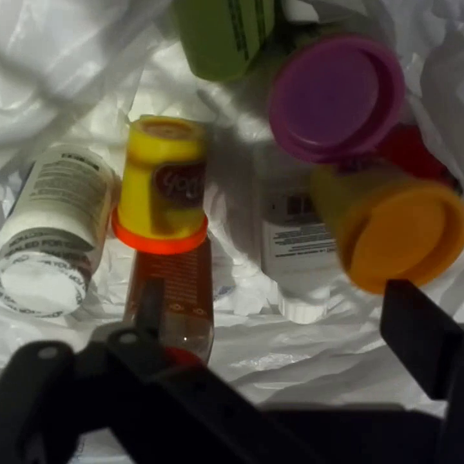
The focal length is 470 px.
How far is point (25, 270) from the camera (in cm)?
19.5
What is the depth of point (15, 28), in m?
0.136
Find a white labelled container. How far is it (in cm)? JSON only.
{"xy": [296, 247], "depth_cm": 25.1}
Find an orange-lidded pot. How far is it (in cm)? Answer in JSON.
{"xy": [408, 234], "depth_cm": 17.4}
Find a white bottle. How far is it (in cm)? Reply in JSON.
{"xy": [57, 226], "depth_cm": 20.2}
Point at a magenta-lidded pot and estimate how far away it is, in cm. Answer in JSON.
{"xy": [334, 96], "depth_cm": 18.5}
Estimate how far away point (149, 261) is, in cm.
24.9
